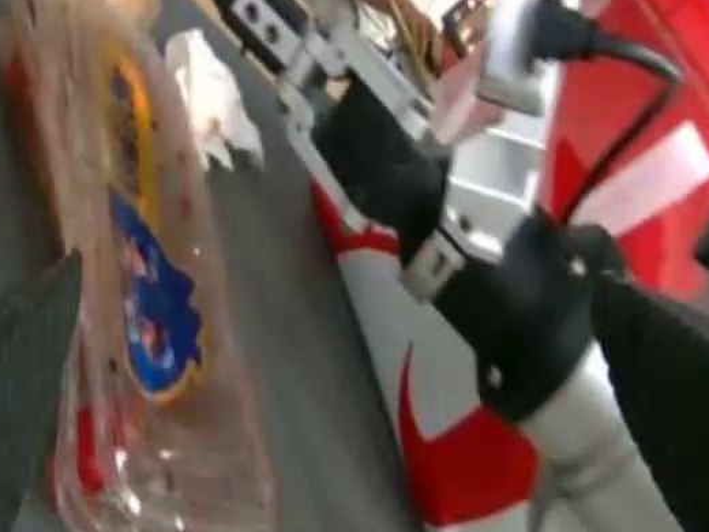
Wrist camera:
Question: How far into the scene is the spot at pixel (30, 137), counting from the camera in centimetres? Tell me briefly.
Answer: Looking through the camera, the spot at pixel (30, 137) is about 26.5 cm away.

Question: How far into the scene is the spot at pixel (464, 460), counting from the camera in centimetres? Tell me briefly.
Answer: Looking through the camera, the spot at pixel (464, 460) is about 42.7 cm away.

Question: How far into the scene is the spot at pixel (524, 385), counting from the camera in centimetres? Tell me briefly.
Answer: Looking through the camera, the spot at pixel (524, 385) is about 24.2 cm away.

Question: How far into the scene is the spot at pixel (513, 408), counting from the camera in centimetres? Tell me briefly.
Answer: Looking through the camera, the spot at pixel (513, 408) is about 24.8 cm away.

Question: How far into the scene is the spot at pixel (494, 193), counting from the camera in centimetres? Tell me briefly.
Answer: Looking through the camera, the spot at pixel (494, 193) is about 23.9 cm away.

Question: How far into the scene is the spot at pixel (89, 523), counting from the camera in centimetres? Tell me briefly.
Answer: Looking through the camera, the spot at pixel (89, 523) is about 19.2 cm away.

